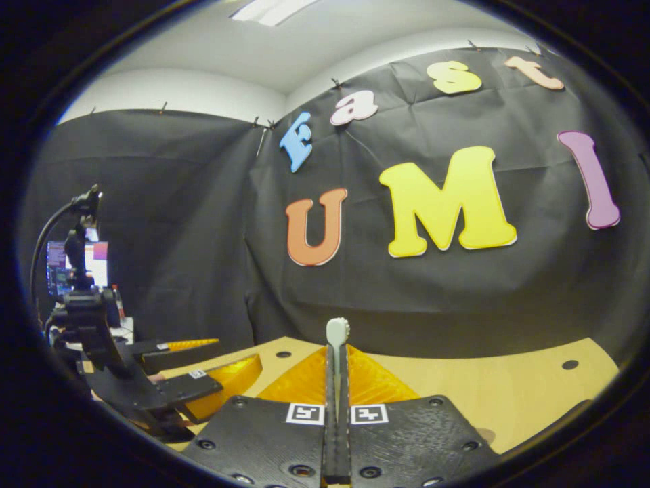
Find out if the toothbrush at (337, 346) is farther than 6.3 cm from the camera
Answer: Yes.
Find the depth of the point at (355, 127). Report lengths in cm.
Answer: 74.5
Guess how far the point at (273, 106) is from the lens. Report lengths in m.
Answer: 1.768
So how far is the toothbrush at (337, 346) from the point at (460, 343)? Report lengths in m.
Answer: 0.497
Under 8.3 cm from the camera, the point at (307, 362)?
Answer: No.
